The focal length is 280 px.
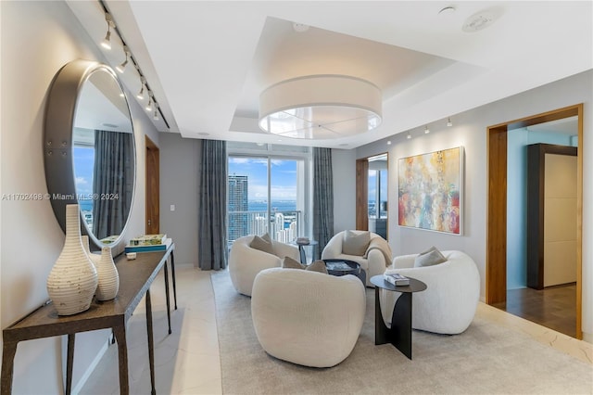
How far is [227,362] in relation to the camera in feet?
7.80

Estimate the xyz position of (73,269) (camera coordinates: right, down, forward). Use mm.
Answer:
(-1015, 327, 1292)

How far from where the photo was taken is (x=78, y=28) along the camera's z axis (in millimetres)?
1928

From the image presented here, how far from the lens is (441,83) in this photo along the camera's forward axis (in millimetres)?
2980

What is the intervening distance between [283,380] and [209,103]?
9.11ft

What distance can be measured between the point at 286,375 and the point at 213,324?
1.22 m

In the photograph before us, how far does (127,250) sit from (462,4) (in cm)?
321

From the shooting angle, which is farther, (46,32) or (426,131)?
(426,131)

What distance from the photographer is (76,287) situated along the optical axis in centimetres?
128

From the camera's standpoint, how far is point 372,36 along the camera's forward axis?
1.86m

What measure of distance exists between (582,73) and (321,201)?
4460mm

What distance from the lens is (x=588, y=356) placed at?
244 centimetres

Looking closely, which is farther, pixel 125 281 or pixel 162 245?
pixel 162 245

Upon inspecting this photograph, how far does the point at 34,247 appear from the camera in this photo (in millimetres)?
1457

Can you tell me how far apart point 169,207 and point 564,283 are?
271 inches

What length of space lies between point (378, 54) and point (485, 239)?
2.75 meters

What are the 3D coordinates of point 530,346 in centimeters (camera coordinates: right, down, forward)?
(214, 136, 260)

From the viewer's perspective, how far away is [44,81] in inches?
60.2

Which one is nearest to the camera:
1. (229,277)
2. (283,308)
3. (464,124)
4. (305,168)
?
(283,308)

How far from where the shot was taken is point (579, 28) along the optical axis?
5.94 feet

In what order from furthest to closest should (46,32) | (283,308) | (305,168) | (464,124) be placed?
1. (305,168)
2. (464,124)
3. (283,308)
4. (46,32)

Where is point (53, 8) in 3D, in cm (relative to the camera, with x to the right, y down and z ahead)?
(-138, -107, 161)

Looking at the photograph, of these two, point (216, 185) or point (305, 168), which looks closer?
point (216, 185)
